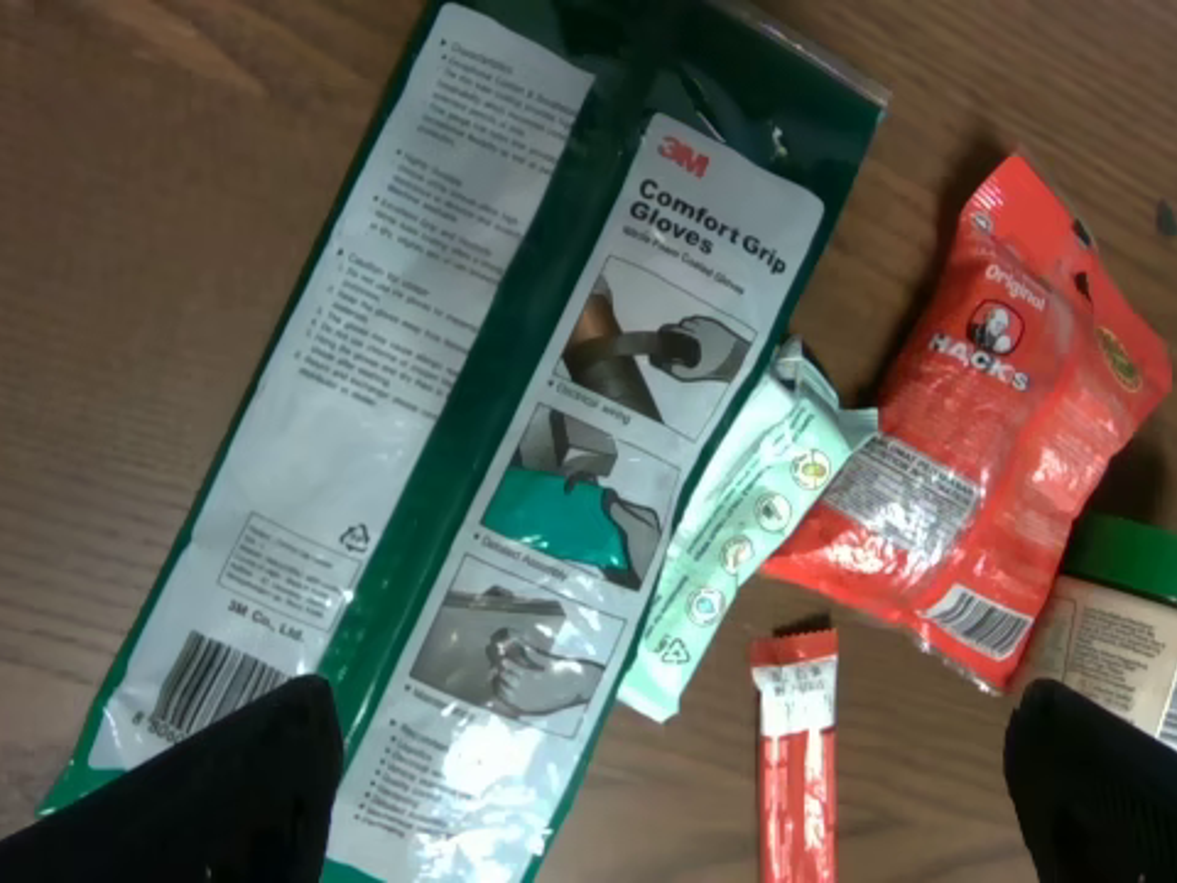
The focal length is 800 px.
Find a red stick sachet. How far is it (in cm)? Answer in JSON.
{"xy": [793, 761], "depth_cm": 29.0}
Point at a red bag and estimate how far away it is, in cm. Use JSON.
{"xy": [994, 430], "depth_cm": 26.2}
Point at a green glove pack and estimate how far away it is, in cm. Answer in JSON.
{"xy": [491, 418], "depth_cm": 22.9}
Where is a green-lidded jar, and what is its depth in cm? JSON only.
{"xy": [1153, 626], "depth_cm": 26.4}
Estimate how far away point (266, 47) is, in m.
0.23
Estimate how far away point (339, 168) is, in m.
0.23
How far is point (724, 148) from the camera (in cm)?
24.1
